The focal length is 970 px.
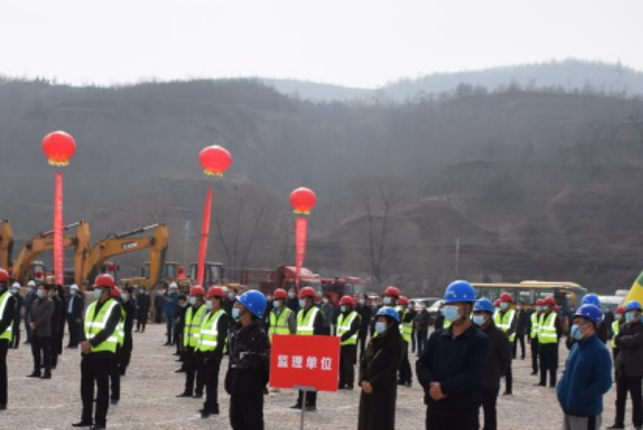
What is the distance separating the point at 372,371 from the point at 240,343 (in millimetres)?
1326

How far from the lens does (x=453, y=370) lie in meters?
7.83

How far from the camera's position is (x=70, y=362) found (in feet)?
75.7

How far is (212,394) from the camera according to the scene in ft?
46.7

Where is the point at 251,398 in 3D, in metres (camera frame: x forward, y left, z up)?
(8.92, 0.65, -1.71)

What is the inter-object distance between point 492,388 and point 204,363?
4644mm

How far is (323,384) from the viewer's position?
322 inches

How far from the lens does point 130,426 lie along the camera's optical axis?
13.0m

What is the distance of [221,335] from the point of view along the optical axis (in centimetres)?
1392

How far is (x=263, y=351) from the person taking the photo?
8904mm

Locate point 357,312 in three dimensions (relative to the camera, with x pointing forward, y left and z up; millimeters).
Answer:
(18450, -654, -1851)

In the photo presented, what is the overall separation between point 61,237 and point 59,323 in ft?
42.9

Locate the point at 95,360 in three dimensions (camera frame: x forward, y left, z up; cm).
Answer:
(1250, 299, -192)

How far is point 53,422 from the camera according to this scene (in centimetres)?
1281

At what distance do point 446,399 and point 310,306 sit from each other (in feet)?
27.2

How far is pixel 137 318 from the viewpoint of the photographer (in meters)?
36.9
